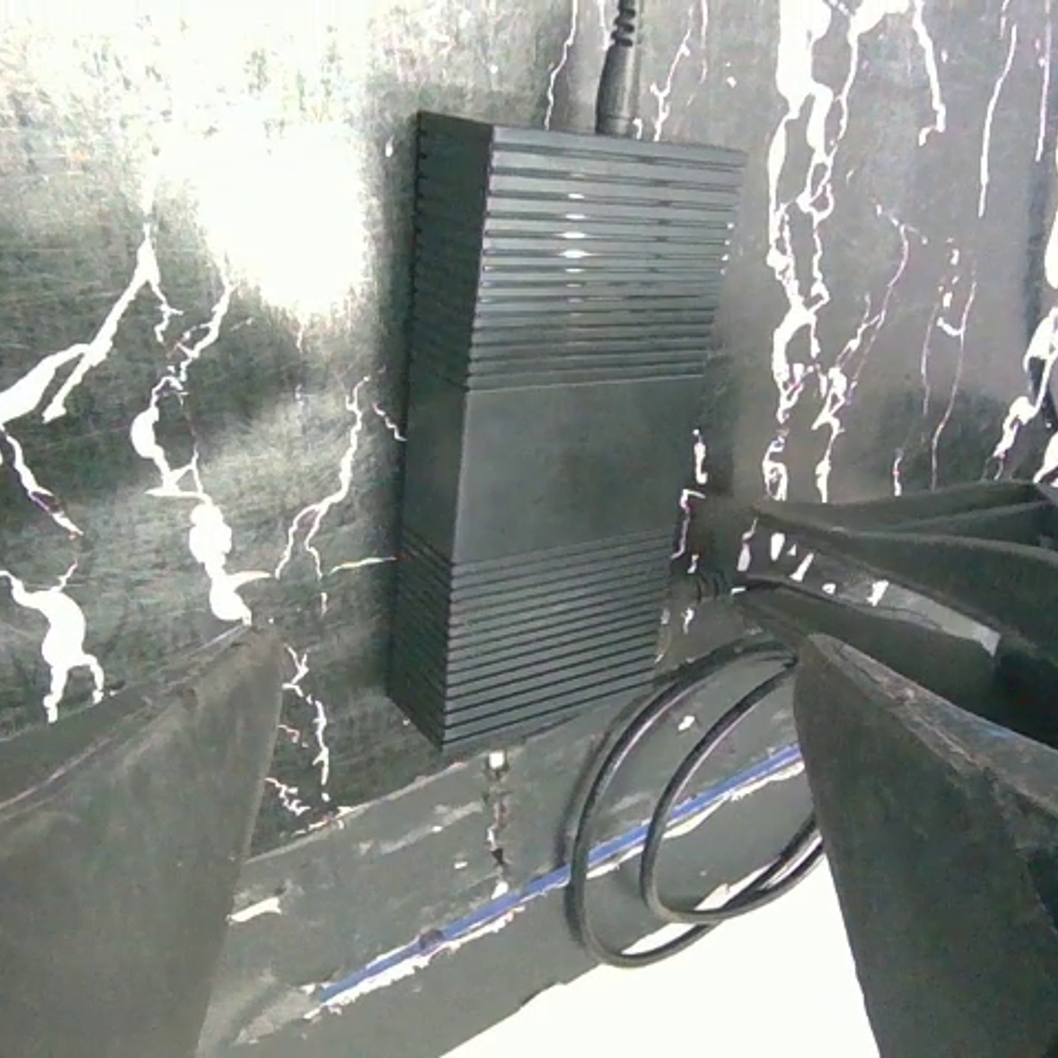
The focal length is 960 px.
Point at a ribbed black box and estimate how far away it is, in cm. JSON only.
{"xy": [576, 225], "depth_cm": 19.1}
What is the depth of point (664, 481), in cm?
23.5
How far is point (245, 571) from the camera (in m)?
0.208
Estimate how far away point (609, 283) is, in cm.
20.2
